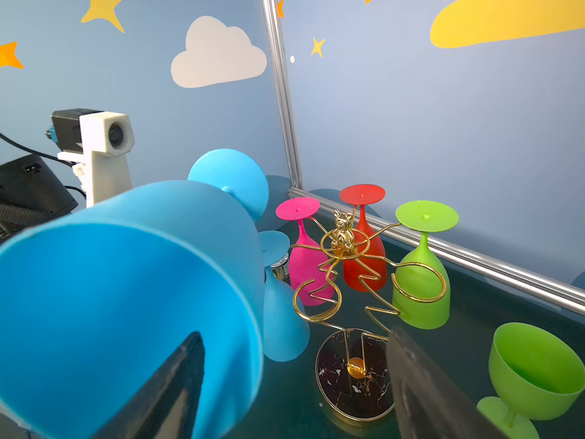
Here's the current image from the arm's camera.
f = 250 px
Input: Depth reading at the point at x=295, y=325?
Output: 37.1 centimeters
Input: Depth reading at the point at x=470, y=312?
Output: 54.9 centimeters
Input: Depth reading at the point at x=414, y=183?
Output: 64.3 centimeters
